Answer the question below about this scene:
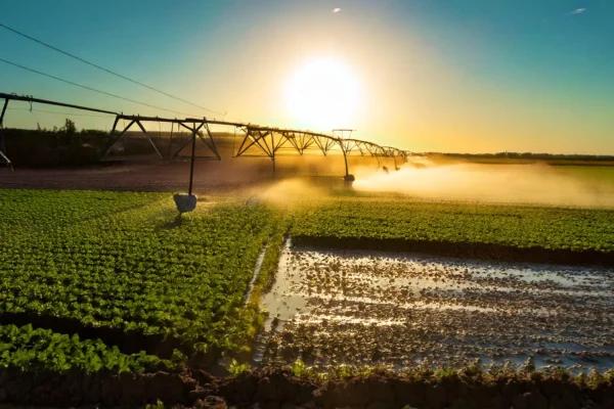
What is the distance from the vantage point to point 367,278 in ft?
55.1

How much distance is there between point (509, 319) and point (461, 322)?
1405mm

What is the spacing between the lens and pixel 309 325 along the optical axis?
1211 cm

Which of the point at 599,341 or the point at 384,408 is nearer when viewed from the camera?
the point at 384,408

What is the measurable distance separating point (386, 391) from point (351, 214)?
2121 centimetres

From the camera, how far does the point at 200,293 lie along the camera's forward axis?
1365 cm

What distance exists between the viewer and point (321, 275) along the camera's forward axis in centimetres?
1714

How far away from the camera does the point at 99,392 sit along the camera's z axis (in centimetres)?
852

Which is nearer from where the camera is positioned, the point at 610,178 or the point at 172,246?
the point at 172,246

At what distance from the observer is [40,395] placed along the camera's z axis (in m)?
8.52

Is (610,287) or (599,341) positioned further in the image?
(610,287)

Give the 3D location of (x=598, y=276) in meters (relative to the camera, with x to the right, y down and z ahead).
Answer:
(10.81, 2.68, 17.86)

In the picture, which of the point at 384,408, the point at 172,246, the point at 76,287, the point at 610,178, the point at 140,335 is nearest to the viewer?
the point at 384,408

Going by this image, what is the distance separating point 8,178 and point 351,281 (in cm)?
4875

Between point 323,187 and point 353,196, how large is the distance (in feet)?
32.3

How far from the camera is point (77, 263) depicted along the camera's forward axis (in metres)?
17.0

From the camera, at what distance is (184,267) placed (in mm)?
16750

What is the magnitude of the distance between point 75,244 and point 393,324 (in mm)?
13848

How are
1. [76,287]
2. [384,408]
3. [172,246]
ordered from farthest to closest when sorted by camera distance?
[172,246]
[76,287]
[384,408]

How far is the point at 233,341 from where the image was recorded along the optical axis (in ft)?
35.5

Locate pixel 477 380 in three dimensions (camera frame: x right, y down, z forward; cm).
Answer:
(307, 319, 868)

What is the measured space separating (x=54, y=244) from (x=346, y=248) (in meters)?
12.3

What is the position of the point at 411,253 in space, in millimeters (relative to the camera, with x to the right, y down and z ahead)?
(4651, 2156, 21328)
